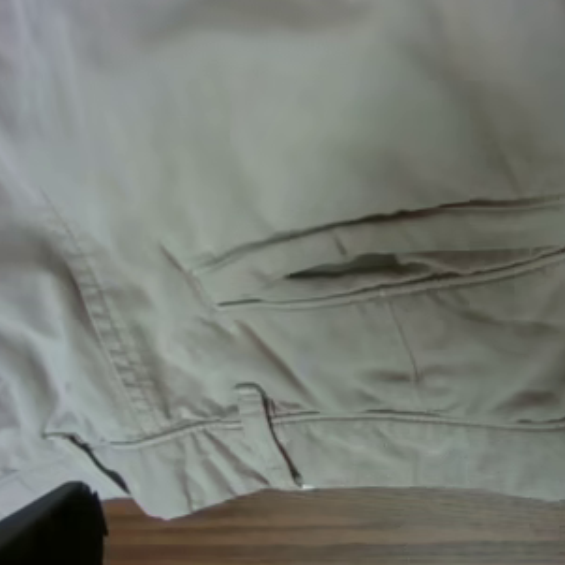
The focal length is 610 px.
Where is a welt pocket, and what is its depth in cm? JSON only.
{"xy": [472, 242], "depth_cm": 21.9}
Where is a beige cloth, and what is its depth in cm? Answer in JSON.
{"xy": [206, 219], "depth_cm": 24.1}
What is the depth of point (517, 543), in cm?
26.8
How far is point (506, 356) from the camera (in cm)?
23.4
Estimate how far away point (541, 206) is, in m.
0.21
